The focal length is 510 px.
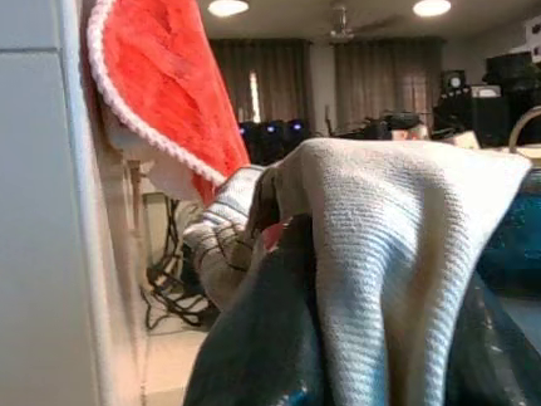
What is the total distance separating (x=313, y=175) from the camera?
0.292 feet

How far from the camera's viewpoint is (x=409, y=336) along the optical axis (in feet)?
0.204

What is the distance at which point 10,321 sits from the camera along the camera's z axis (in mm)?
316

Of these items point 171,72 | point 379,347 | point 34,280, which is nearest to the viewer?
point 379,347

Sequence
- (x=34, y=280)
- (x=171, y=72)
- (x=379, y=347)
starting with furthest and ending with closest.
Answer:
(x=171, y=72), (x=34, y=280), (x=379, y=347)

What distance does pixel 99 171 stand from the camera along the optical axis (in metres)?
0.373

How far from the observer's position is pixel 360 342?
0.061 m

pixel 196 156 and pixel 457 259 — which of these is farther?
pixel 196 156

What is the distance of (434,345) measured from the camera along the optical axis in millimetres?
59

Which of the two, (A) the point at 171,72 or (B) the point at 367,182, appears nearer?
(B) the point at 367,182

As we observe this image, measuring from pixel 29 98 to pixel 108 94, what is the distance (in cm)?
6.2

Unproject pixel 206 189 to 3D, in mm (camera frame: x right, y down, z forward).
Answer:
(-61, -13, 499)

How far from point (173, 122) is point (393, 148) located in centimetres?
36.1

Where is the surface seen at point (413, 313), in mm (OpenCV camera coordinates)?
(18, 14, 63)

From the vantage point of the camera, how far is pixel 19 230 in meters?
0.315

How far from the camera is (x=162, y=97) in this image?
41.8 cm

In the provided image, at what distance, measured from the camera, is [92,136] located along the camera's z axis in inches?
14.05

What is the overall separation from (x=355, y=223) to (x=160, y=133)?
1.176 feet

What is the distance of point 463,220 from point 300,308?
26 mm

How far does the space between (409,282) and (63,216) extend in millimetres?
294

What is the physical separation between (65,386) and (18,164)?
139 millimetres

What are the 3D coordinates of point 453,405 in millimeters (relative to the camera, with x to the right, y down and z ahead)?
(21, 23, 58)

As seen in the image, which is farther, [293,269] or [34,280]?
[34,280]
